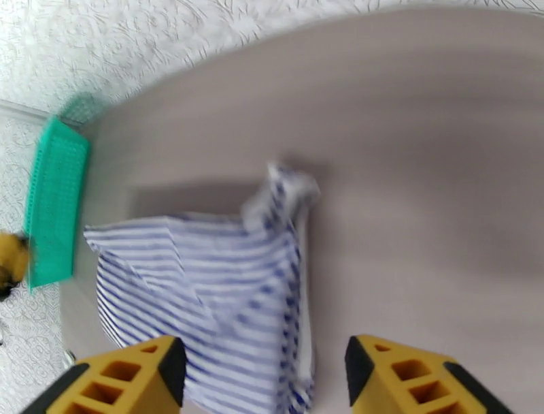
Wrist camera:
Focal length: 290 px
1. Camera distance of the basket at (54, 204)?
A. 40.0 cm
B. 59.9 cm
A.
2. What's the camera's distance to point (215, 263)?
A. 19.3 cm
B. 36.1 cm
A.
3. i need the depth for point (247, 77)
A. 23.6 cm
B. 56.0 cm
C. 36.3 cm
A.
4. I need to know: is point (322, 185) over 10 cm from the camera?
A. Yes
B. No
A.
